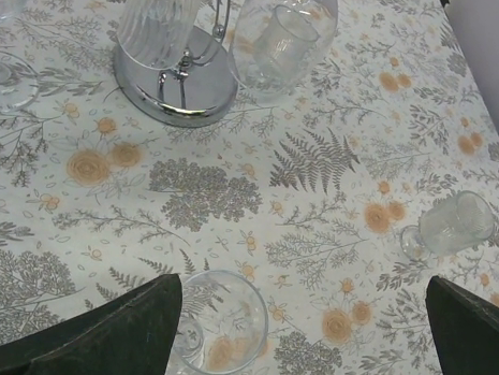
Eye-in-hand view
How long is a straight line from the fingertips to the floral cloth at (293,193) (mm)? -> 401
